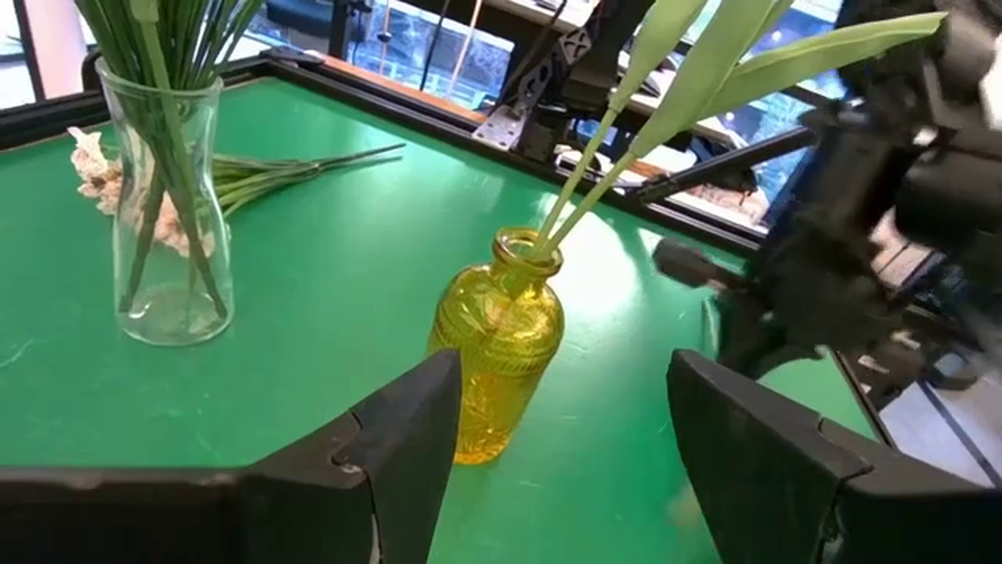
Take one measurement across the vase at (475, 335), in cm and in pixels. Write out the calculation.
Physical span: about 5.8 cm
Edges: (435, 315), (544, 371)
Span in the image = sqrt((544 - 435)^2 + (371 - 315)^2) = 123 px
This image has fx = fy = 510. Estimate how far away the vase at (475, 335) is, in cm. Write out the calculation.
Depth = focal length * physical span / span in the image = 510 * 5.8 / 123 = 24.0 cm
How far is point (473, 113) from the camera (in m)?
0.734
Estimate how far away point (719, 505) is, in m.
0.082
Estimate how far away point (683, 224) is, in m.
0.651
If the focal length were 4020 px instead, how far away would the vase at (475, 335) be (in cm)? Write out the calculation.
Depth = focal length * physical span / span in the image = 4020 * 5.8 / 123 = 189.6 cm
